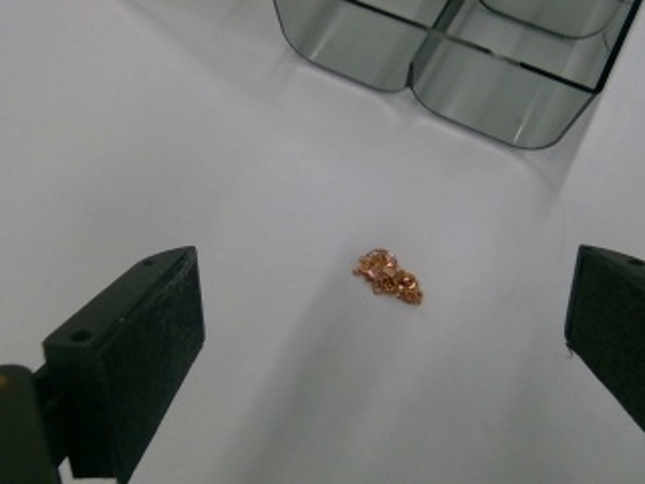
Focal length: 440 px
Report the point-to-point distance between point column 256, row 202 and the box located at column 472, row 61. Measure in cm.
9.4
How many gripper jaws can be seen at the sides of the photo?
Two
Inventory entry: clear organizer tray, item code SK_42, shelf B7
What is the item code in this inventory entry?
SK_42
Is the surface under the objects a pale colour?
Yes, it is.
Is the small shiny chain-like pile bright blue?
No, the small pile is a copper or gold colour.
